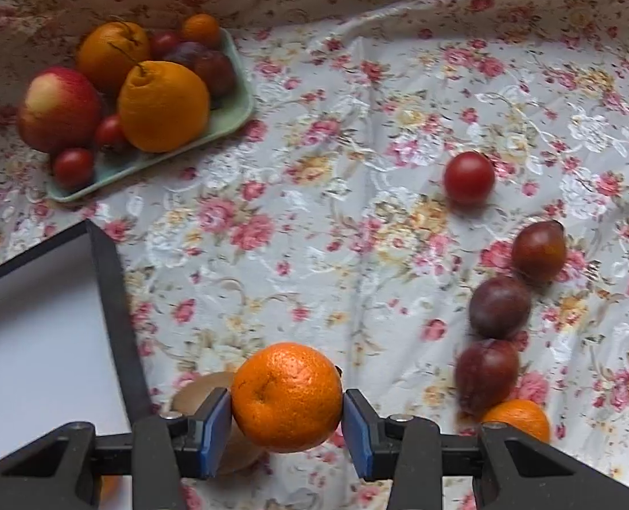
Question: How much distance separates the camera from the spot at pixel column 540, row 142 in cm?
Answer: 27.7 cm

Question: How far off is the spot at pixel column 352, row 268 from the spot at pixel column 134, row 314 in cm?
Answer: 14.1 cm

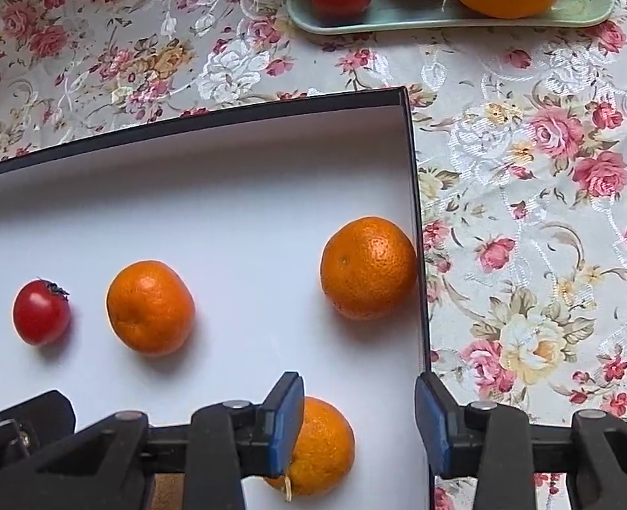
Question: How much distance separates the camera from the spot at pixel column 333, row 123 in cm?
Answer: 21.0 cm

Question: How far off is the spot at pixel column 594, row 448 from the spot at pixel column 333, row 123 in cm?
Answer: 17.1 cm

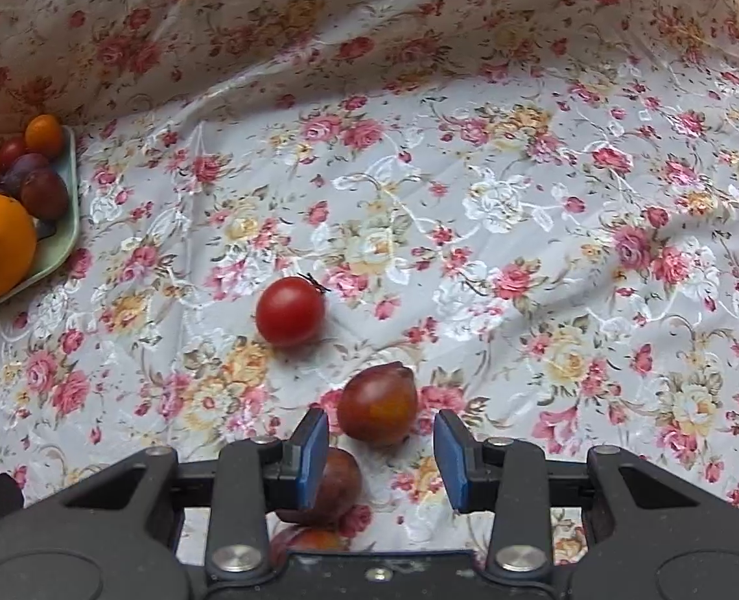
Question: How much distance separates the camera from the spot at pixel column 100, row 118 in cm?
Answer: 31.4 cm

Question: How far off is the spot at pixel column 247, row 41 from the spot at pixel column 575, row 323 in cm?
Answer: 27.9 cm

